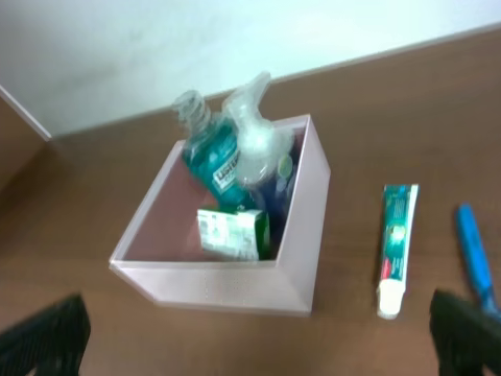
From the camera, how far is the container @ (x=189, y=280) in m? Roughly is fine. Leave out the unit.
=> 0.33
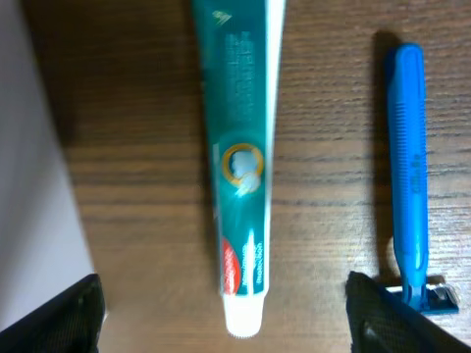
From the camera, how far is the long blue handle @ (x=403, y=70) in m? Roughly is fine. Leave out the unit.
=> 0.11
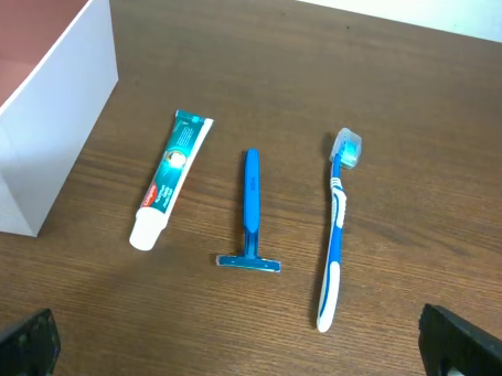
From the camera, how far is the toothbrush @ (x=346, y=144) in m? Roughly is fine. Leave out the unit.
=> 0.32
